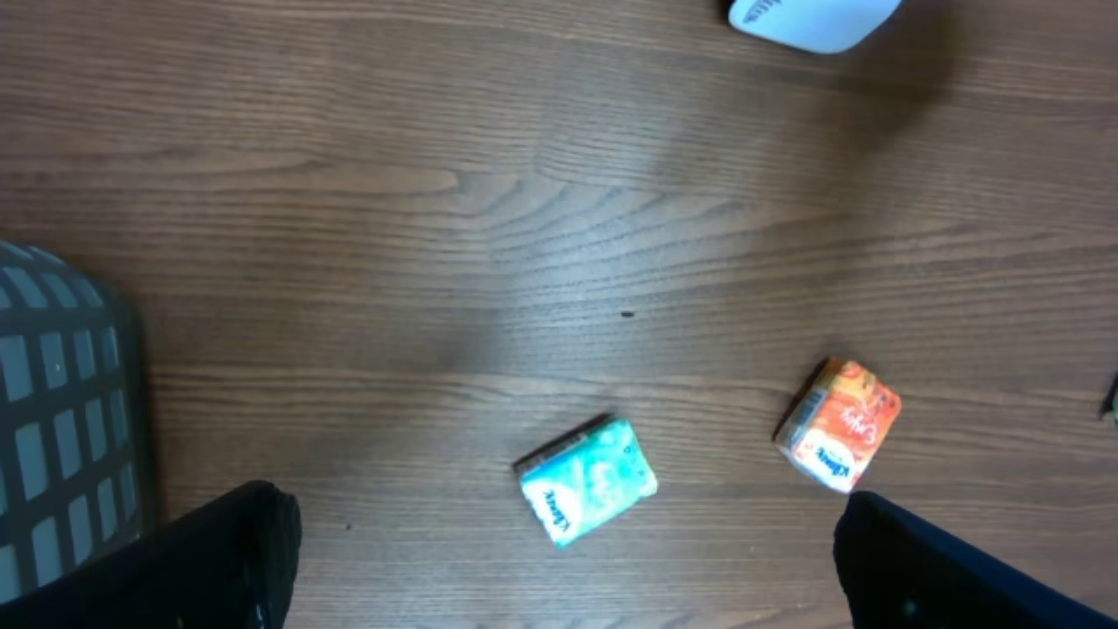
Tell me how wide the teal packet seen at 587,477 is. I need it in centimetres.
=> About 7.3 centimetres
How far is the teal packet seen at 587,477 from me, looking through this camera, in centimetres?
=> About 34.1 centimetres
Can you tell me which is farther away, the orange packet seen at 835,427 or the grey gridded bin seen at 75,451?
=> The orange packet
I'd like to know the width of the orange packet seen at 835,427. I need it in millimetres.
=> About 56 millimetres
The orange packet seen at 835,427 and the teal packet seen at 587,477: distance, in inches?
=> About 6.5 inches
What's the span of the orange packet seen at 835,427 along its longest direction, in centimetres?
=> About 7.9 centimetres
